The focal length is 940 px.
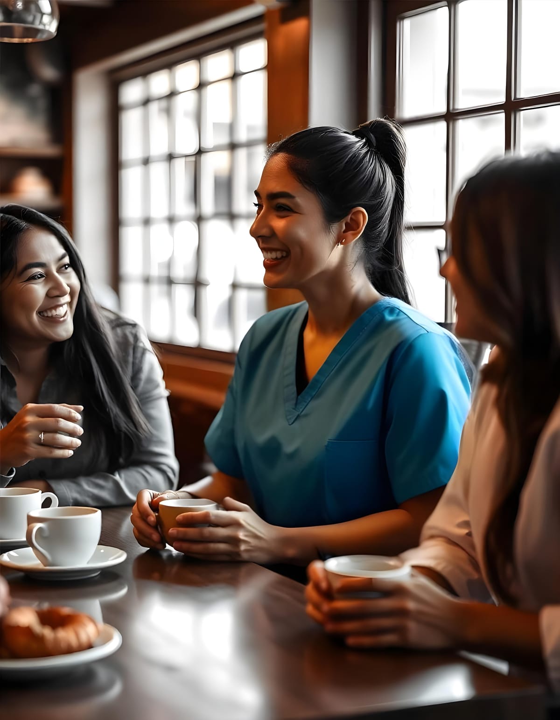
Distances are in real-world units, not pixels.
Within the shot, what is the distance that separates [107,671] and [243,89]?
3294 millimetres

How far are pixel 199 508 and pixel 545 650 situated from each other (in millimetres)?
594

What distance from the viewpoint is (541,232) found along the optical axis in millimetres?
1064

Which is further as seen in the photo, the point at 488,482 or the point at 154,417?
the point at 154,417

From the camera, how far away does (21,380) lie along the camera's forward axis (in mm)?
2074

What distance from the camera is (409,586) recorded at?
101 cm

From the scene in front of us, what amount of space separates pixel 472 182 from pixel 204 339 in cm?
314

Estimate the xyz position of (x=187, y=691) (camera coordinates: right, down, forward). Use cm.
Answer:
(-8, 30, 84)

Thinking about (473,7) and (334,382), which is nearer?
(334,382)

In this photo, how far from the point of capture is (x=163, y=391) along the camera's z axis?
2.17 meters

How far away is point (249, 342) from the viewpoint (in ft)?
6.41

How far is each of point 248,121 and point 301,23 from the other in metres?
0.87

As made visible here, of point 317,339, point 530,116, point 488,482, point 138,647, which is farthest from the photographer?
point 530,116

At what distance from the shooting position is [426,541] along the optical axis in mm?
1302

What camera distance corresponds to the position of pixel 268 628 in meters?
1.03

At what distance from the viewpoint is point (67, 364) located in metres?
2.07

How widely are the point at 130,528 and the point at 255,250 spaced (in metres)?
2.43

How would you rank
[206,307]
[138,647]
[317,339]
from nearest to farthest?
[138,647]
[317,339]
[206,307]

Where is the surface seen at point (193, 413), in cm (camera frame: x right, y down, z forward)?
(-34, 21, 369)

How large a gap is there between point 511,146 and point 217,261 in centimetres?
187

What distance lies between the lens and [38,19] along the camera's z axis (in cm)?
184

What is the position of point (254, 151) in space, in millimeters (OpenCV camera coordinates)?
(-104, -853, 3842)

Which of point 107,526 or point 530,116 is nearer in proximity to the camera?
point 107,526
